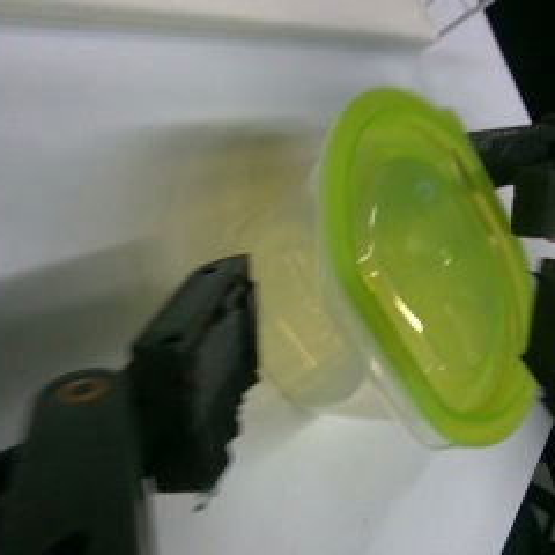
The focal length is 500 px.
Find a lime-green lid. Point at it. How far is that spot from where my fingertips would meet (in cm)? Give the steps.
Where the fingertips would meet: pixel (392, 306), depth ≈ 11.2 cm
Lime-green lid: pixel (424, 248), depth ≈ 14.7 cm
Forward = object depth − fingertip depth = 14.7 − 11.2 = 3.5 cm
Right of the fingertips ≈ 1.3 cm
Down from the fingertips ≈ -1.5 cm
Straight-line distance = √(forward² + right² + down²) = √(3.5² + 1.3² + (-1.5)²) = 4.0 cm
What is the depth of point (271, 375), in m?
0.161
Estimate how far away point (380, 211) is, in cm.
13.6
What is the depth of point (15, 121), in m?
0.124
